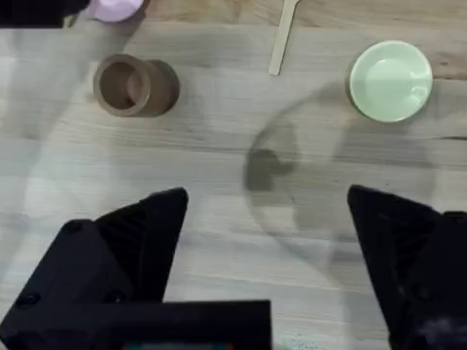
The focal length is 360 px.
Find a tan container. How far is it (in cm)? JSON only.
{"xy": [134, 84], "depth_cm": 37.7}
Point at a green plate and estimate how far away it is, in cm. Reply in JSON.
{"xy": [391, 79], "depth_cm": 35.7}
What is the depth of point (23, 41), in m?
0.397
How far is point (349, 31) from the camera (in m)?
0.360
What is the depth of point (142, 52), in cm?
38.5
